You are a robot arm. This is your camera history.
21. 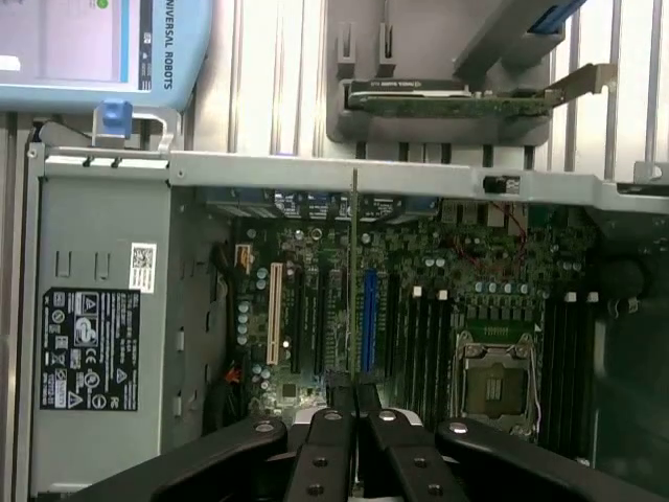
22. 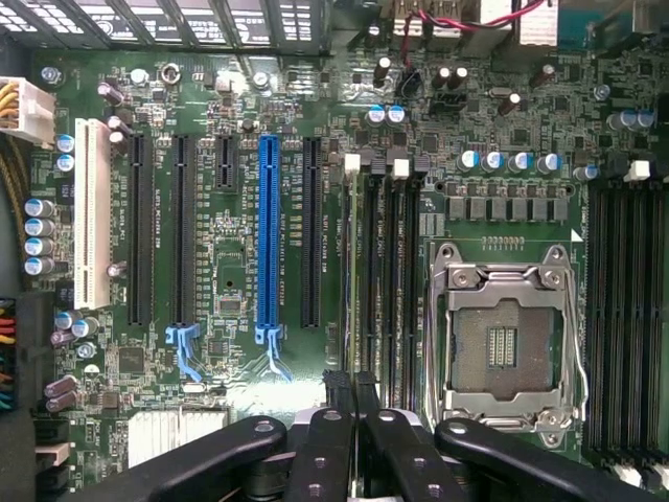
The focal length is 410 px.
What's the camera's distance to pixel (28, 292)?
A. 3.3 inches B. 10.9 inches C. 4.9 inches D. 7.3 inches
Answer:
D.
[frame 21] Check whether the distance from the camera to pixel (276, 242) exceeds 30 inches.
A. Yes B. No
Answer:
B.
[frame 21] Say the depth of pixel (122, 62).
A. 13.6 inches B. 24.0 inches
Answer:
A.
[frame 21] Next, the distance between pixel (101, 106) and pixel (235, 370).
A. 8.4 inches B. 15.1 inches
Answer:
A.
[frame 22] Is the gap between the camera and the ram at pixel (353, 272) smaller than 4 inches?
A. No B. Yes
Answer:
A.
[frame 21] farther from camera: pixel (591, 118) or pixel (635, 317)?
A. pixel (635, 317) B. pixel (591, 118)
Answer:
B.
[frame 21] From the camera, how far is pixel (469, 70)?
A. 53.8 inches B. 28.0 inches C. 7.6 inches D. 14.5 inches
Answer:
D.
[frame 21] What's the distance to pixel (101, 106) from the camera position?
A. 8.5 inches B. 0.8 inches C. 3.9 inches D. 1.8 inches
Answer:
A.
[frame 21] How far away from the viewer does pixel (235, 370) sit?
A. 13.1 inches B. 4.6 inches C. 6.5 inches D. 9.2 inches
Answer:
A.
